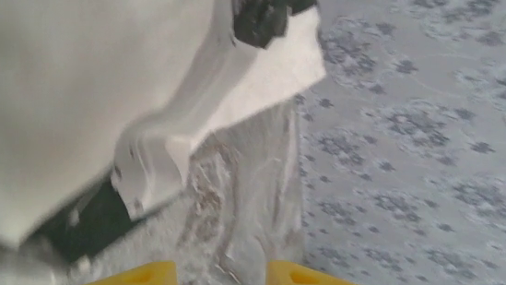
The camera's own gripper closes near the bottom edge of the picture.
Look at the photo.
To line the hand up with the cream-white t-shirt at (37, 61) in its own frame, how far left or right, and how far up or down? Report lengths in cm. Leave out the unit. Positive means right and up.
-5.1, 5.0
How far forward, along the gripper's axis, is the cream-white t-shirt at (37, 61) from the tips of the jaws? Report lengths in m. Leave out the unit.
0.030
